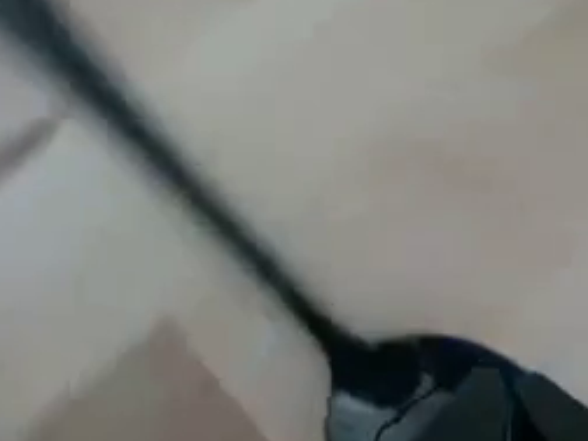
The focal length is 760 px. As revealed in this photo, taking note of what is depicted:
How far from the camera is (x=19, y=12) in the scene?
17.3 centimetres

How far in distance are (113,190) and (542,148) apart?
0.295 feet

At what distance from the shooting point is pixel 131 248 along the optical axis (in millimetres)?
160

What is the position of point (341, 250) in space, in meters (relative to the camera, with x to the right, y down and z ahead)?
(0.010, 0.006, 0.157)

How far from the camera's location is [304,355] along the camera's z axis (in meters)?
0.15

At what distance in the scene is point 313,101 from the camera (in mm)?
165

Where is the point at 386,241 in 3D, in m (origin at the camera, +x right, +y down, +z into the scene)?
(0.019, 0.004, 0.157)

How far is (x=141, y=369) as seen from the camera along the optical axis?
15.5 cm

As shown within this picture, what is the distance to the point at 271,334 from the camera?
6.08 inches

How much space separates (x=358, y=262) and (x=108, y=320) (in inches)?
1.98

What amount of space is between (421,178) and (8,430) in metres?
0.09

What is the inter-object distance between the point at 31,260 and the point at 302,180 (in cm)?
5.5

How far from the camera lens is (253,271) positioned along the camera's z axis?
158 millimetres

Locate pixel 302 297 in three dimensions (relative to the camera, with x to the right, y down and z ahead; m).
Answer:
(0.002, 0.016, 0.156)

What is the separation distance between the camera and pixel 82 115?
6.58 inches

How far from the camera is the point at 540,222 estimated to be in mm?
156

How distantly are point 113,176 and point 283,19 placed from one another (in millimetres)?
49

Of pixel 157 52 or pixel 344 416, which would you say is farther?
pixel 157 52

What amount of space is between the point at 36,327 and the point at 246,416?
0.04m
